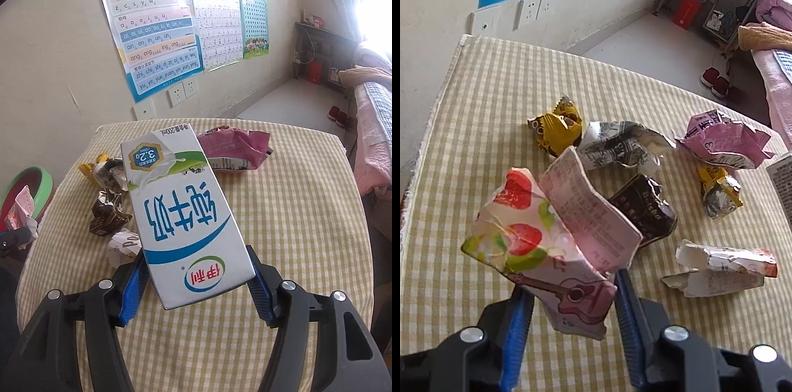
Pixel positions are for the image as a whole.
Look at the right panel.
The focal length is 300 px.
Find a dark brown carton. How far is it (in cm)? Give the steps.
Pixel: (643, 212)
Endpoints: (627, 182), (664, 237)
Apparent size = sqrt((664 - 627)^2 + (237 - 182)^2) = 66 px
Real size ≈ 5.2 cm
Distance = focal length * real size / apparent size = 300 * 5.2 / 66 = 23.6 cm
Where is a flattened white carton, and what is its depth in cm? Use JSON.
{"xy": [719, 275], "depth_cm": 21.3}
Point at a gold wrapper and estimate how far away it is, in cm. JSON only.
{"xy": [719, 190], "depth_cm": 26.1}
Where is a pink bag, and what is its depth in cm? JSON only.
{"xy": [724, 139], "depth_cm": 30.5}
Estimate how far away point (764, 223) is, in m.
0.31
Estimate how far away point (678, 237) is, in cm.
25.9
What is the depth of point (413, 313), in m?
0.16
